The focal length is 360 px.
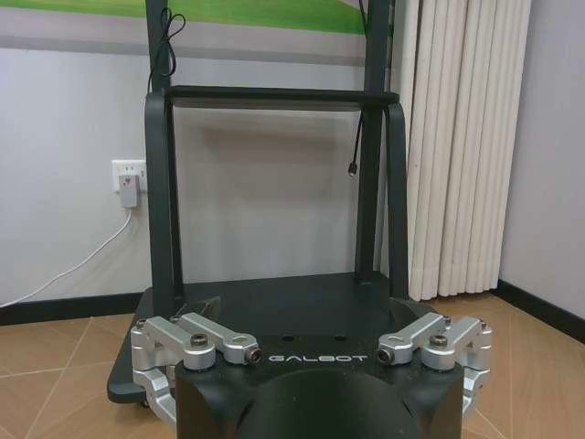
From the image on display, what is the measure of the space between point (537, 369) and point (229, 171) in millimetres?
887

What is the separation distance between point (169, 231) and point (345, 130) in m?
0.603

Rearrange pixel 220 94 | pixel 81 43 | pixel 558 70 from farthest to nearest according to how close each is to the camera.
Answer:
pixel 558 70 > pixel 81 43 > pixel 220 94

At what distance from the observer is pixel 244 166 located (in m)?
1.007

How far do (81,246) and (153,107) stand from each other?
18.81 inches

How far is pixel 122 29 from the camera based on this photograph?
0.855m

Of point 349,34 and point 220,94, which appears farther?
point 349,34

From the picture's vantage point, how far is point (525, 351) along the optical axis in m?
0.858

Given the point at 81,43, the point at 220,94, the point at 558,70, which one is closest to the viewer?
the point at 220,94

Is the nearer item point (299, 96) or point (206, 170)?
point (299, 96)

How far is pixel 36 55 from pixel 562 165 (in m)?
1.332

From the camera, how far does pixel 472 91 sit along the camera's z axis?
3.134 ft

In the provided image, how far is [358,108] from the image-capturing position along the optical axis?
86.1 cm

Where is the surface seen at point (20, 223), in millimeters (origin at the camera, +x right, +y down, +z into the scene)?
(-683, 3, 902)

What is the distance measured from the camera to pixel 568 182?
2.999 ft

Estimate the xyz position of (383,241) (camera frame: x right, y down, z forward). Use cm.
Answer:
(28.8, 5.9, 108.2)

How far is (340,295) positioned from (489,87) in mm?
698

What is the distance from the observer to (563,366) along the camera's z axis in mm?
808

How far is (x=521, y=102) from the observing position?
1.023 meters

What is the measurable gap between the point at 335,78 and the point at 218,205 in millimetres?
488

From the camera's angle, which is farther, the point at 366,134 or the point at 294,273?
the point at 294,273

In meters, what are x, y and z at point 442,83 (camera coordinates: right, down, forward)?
(0.406, -0.365, 0.931)

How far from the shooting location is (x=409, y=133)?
3.134 feet
